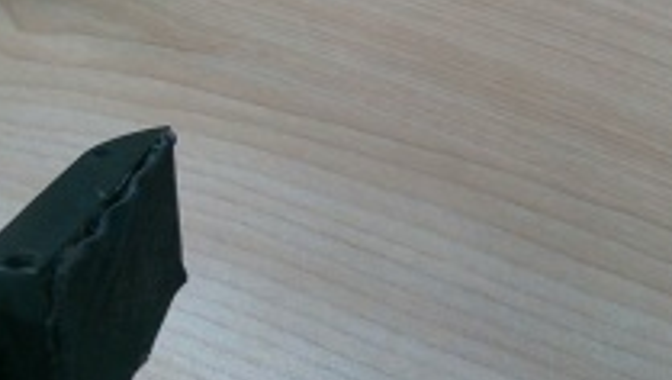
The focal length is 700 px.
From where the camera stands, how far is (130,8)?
23.5 centimetres

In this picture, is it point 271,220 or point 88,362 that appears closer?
point 88,362

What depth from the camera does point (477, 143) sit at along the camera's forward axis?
200mm

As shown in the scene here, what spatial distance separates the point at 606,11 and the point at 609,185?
0.233 ft

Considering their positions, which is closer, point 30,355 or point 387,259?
point 30,355

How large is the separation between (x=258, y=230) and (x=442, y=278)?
49mm

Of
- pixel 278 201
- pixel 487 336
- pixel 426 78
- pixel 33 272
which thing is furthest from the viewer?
pixel 426 78

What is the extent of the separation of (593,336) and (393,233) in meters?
0.055

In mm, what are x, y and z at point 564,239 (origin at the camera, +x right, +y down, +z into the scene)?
(60, 13, 182)

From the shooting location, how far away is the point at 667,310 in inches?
6.73

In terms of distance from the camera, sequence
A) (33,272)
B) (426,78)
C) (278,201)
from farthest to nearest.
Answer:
(426,78) > (278,201) > (33,272)

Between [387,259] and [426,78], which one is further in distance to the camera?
[426,78]

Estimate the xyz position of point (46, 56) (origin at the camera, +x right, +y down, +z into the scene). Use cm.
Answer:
(-9.2, -4.3, 22.4)

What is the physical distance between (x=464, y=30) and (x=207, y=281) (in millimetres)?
114

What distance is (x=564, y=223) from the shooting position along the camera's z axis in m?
0.185

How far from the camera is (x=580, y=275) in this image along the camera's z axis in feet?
0.581

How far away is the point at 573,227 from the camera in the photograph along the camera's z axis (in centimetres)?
18.4

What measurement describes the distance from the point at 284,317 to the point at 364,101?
7.0 centimetres

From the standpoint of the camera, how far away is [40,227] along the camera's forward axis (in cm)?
7.3

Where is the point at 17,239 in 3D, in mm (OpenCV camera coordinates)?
(-31, 5, 70)

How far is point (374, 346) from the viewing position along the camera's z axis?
17.0 centimetres

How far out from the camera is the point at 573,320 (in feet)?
0.560

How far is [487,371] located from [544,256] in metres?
0.035
